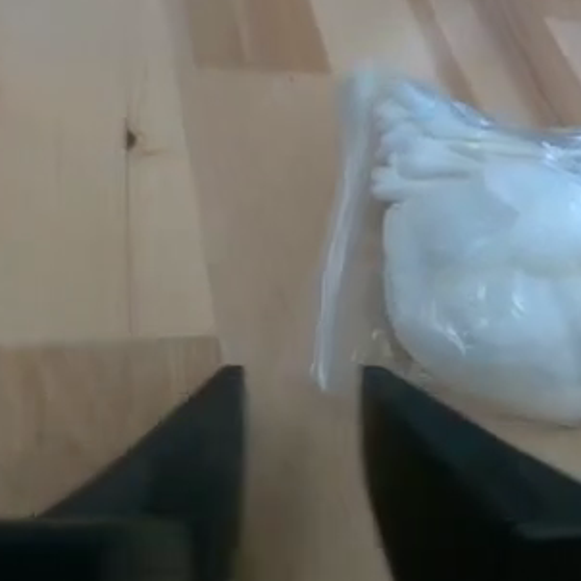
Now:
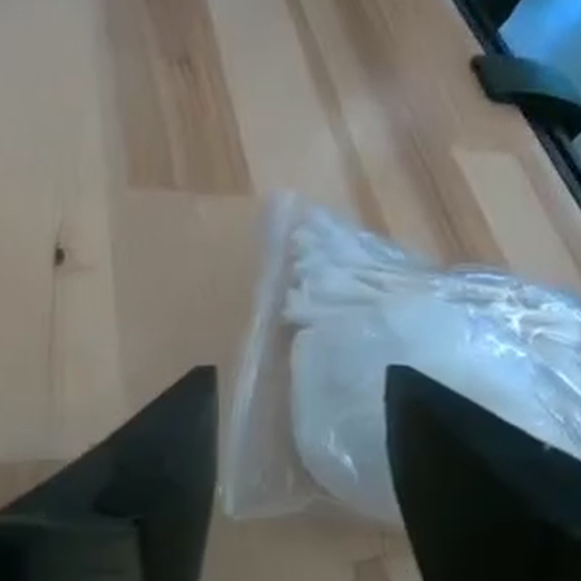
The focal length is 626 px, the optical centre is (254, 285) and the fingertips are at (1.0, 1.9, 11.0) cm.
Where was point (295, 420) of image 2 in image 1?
[390, 297]
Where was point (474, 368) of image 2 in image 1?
out of view
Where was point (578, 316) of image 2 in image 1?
out of view
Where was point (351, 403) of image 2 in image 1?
[453, 274]
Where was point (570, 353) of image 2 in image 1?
out of view
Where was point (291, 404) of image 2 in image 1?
[385, 281]
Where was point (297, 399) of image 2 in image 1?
[391, 275]
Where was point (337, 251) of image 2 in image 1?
[428, 122]
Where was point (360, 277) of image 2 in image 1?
[456, 149]
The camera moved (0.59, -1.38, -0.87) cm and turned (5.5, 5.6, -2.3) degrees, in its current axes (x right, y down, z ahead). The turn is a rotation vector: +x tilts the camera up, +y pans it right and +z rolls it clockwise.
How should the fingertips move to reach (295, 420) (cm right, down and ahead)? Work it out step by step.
Same point in image 1: (390, 297)
Lens distortion: small
Without the rotation = (390, 297) rotated by (-5.5, -5.6, 2.3) degrees = (326, 361)
Shift in y = 361 - 420 = -59 px
Pixels from centre = 361 - 285 = 76 px
Depth = (focal length × move down - pixels from centre × move ahead) / shift = (626 × (-1.38) - 76 × (-0.87)) / (-59) = (-863.88 - (-66.12)) / (-59) = -797.76 / (-59) = 13.5 cm
Right of the camera = (x - centre x) × depth / focal length = (295 - 254) × 13.5 / 626 = 0.9 cm
Down from the camera = (y - centre y) × depth / focal length = (420 - 285) × 13.5 / 626 = 2.9 cm
Offset = (right, down, depth) - fingertips = (0.9, 2.9, 13.5) - (1.0, 1.9, 11.0) = (-0.1, 1.0, 2.5) cm
If I closed now, would that point be between the fingertips? no
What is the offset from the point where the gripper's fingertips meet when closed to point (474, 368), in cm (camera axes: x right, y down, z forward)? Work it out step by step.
Same point in image 1: out of view, so can't triangulate
Depth by eye ≈ 13.3 cm
Right of the camera = (x - centre x) × depth / focal length = (474 - 254) × 13.3 / 626 = 4.7 cm
Down from the camera = (y - centre y) × depth / focal length = (368 - 285) × 13.3 / 626 = 1.8 cm
Offset = (right, down, depth) - fingertips = (4.7, 1.8, 13.3) - (1.0, 1.9, 11.0) = (3.7, -0.1, 2.3) cm
If I closed now, would that point be between the fingertips? no
